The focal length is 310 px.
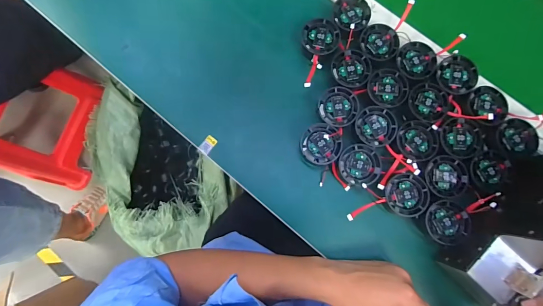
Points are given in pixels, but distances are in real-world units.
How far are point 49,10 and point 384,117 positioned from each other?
52.7cm

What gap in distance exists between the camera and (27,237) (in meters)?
0.772

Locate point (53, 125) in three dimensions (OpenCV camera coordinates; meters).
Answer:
(-0.853, -0.106, 1.215)

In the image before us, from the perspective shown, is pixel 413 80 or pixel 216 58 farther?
pixel 216 58

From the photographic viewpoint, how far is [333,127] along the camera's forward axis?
392 millimetres

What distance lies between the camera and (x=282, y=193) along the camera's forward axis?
0.442 meters

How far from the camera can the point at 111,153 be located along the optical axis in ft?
2.818

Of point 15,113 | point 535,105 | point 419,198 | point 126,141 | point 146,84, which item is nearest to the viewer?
point 419,198

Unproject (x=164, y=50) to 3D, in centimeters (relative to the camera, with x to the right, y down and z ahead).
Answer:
(-16.4, -15.7, 47.1)

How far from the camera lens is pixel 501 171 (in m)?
0.382

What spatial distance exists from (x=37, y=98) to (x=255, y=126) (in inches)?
45.77

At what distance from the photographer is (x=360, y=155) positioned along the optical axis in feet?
1.278

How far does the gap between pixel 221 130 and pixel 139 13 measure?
232 mm

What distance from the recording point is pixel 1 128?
118.8 cm

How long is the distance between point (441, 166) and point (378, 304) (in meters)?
0.184

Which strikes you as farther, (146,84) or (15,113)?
(15,113)

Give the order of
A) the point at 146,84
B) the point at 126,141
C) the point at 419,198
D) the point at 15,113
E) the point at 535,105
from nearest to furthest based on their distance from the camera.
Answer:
the point at 419,198
the point at 146,84
the point at 126,141
the point at 535,105
the point at 15,113

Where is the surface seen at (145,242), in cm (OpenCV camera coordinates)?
(-34.8, 24.8, 86.0)

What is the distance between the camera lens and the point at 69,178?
1115mm

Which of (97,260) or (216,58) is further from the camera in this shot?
(97,260)

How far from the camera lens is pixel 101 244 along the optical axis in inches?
43.93

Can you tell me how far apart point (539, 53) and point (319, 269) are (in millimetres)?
1075

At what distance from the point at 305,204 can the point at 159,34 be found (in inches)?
13.44
